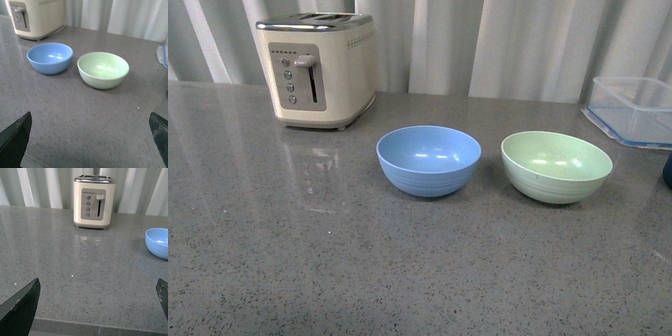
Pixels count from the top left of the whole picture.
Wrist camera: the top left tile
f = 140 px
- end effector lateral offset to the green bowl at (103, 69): Right: 7.5 cm.
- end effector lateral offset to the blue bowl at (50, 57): Left: 9.8 cm.
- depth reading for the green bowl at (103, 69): 43.5 cm.
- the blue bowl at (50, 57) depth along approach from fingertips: 38.6 cm.
